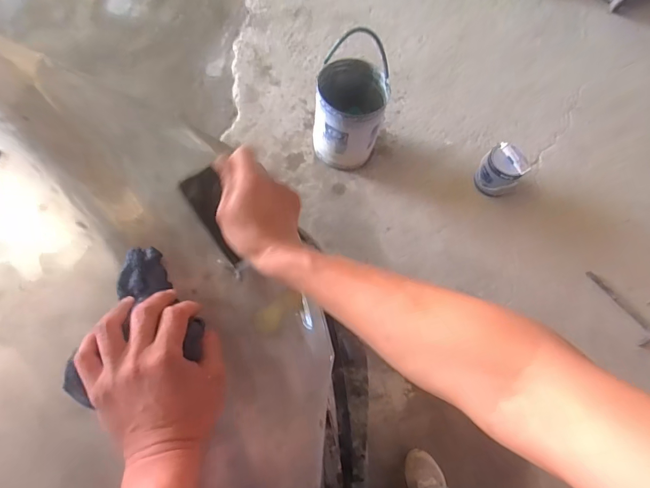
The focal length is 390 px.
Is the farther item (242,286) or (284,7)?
(284,7)

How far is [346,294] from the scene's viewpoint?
35.3cm

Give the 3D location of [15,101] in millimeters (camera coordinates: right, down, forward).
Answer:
(-380, -175, 480)

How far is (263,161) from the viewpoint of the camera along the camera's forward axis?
5.510ft

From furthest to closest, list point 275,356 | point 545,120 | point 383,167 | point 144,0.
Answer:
point 144,0 → point 545,120 → point 383,167 → point 275,356

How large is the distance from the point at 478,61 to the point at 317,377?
222.1cm

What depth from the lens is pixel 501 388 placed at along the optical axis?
0.28 m

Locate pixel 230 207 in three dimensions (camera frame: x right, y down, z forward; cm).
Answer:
(-10.1, -3.9, 41.7)

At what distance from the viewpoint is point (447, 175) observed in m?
1.78

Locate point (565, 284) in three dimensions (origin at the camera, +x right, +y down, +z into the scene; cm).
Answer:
(99.4, 16.9, 161.4)

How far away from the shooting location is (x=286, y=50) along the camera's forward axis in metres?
2.06

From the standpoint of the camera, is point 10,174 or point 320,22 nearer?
point 10,174

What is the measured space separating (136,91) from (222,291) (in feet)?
6.28

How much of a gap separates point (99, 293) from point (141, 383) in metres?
0.13

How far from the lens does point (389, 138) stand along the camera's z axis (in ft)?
6.08

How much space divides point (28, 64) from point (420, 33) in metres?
2.04

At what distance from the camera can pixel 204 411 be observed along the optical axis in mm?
341

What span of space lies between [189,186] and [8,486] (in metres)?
0.32

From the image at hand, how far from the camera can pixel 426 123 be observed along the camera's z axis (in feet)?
6.32

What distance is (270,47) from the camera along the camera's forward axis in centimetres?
205.8

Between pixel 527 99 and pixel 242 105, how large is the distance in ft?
4.89

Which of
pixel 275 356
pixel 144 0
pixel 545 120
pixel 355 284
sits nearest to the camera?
pixel 355 284

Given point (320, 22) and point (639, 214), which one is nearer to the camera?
point (639, 214)
